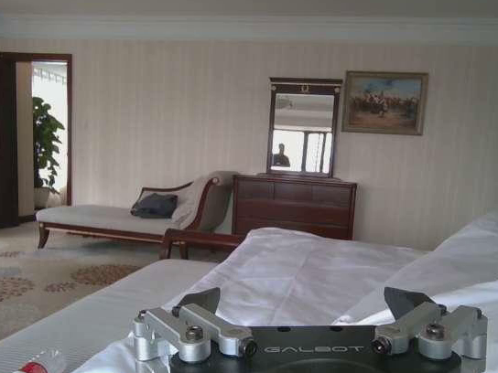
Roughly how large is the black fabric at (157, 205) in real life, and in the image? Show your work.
Real span ≈ 43.7 cm
Endpoints: (133, 205), (176, 205)
Apparent span = 176 − 133 = 43 px
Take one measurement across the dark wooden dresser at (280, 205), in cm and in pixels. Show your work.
Real span ≈ 113.1 cm
Endpoints: (233, 203), (353, 209)
Apparent span = √((353 − 233)² + (209 − 203)²) = 120 px
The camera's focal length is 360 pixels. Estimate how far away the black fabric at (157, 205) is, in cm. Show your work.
Depth = focal length × real span / apparent span = 360 × 43.7 / 43 = 365.9 cm
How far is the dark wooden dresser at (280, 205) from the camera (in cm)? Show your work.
Depth = focal length × real span / apparent span = 360 × 113.1 / 120 = 339.3 cm
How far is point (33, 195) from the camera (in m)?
4.749
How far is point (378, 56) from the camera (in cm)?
358.9
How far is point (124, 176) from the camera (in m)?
4.131
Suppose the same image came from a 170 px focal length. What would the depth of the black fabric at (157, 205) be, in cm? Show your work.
Depth = focal length × real span / apparent span = 170 × 43.7 / 43 = 172.8 cm
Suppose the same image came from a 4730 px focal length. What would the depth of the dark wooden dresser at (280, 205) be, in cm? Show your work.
Depth = focal length × real span / apparent span = 4730 × 113.1 / 120 = 4458.0 cm
